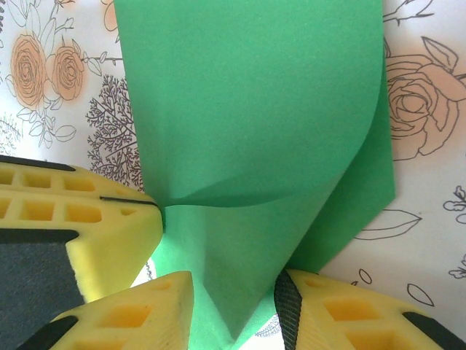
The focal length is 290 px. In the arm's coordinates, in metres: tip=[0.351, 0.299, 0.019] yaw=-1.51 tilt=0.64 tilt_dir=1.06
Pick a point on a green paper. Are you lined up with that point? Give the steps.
Green paper: pixel (255, 94)
Going straight down, the gripper lands at: (241, 281)
Error right in the image ≈ 0.006 m
Error up in the image ≈ 0.061 m
Image right, in the arm's axes = (cos(yaw), sin(yaw)) = (cos(-1.51), sin(-1.51)) = (0.061, -0.998)
Image up, in the arm's axes = (-sin(yaw), cos(yaw)) = (0.998, 0.061)
Move = error right · image right + error up · image up = 0.006 · (0.061, -0.998) + 0.061 · (0.998, 0.061) = (0.061, -0.002) m
New position = tip + move = (0.351, 0.299) + (0.061, -0.002) = (0.412, 0.297) m
Distance to move = √(0.061² + (-0.002)²) = 0.061 m
Lined up (within 0.02 m)? 0.061 ≥ 0.02, so no
